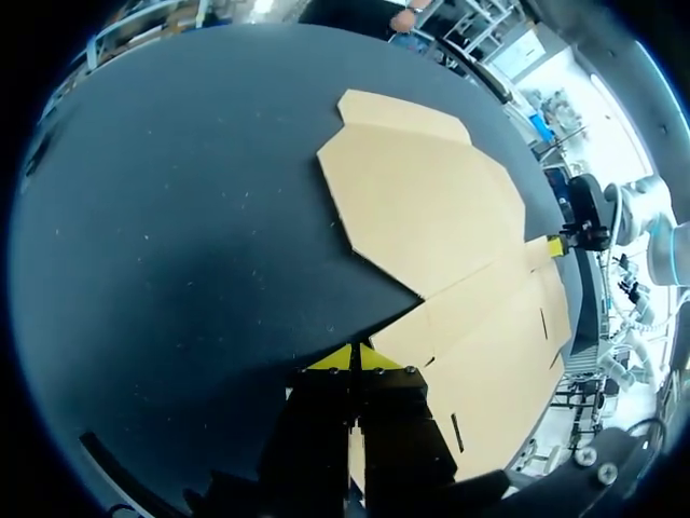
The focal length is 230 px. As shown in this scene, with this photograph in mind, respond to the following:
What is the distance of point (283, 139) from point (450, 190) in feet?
0.463

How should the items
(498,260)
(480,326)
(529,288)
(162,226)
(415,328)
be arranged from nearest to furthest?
(162,226) < (415,328) < (480,326) < (498,260) < (529,288)

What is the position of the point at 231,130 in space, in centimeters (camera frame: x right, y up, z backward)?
(-8.1, 9.0, -11.3)

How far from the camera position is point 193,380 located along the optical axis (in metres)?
0.075

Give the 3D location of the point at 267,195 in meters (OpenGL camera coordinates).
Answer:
(-0.048, 0.039, -0.114)

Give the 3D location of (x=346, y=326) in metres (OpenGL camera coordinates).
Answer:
(-0.004, -0.030, -0.113)

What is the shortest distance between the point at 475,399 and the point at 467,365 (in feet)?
0.117

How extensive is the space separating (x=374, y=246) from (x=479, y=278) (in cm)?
9.8

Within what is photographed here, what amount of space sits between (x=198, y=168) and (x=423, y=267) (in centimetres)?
15.2

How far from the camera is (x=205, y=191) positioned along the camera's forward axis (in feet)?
0.325

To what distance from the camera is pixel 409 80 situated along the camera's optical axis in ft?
0.765

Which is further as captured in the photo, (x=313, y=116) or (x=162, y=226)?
(x=313, y=116)

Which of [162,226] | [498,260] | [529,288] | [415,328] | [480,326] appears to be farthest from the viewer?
[529,288]

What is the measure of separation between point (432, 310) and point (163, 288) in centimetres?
15.2

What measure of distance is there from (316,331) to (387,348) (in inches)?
1.52

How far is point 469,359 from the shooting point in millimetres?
140

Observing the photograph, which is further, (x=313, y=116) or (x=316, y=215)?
(x=313, y=116)

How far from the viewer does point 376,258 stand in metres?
0.128

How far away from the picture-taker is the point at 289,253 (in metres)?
0.111

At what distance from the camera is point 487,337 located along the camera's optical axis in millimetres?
155

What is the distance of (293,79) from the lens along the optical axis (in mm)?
148

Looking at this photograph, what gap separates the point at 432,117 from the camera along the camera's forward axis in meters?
0.209

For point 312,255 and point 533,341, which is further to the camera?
point 533,341
